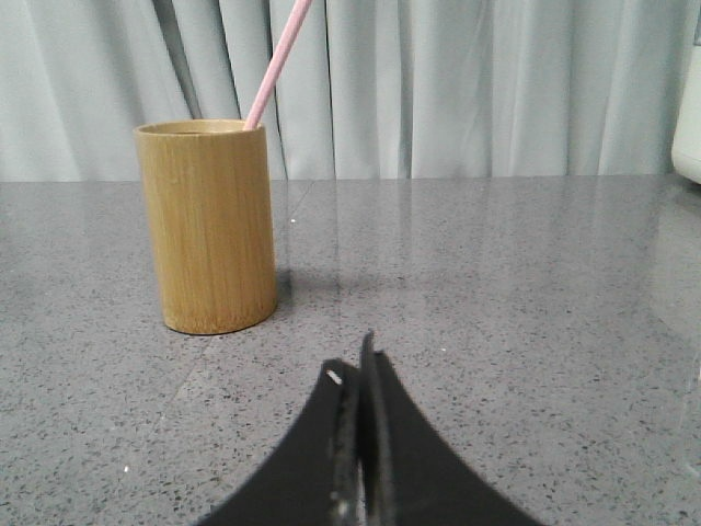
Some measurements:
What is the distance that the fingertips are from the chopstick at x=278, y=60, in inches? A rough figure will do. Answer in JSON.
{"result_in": 10}
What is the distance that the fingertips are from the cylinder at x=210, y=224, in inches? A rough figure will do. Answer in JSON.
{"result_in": 9}
